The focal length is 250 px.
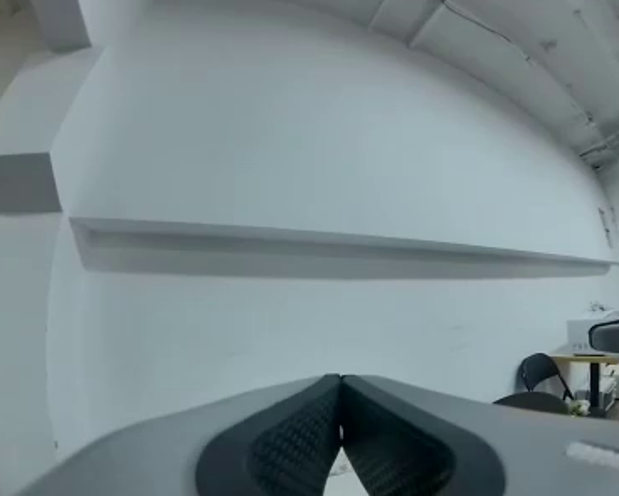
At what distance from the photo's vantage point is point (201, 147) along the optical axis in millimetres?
926

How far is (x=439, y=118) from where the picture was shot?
4.666 feet

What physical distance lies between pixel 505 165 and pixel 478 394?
1621 mm

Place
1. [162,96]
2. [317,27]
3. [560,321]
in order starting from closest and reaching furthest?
[162,96] → [317,27] → [560,321]

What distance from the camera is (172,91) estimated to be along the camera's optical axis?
3.156ft

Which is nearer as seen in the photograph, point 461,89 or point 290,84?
point 290,84

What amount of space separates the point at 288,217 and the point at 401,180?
59.7cm

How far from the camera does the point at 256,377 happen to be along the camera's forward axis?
0.906 metres

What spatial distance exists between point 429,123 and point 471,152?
1.199 feet

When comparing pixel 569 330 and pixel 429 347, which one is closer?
pixel 429 347

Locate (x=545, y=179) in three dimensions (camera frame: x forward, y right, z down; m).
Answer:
(1.754, 2.195, -0.677)

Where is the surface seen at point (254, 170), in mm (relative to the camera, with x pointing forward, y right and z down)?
(959, -213, -298)

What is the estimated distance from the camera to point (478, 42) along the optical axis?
5.040 ft

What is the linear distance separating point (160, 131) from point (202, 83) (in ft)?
1.064

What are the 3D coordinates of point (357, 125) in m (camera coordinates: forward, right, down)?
(1.180, 0.228, -0.616)

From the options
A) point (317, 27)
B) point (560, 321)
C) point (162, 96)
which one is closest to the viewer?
point (162, 96)

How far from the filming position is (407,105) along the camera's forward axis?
53.55 inches

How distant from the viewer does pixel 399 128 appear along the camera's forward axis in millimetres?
1264

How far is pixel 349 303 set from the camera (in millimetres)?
1084

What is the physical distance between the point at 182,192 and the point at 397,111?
1207 mm

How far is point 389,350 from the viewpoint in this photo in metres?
1.068

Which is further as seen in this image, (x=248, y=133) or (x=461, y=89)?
(x=461, y=89)

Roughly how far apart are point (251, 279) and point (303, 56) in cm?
123.7
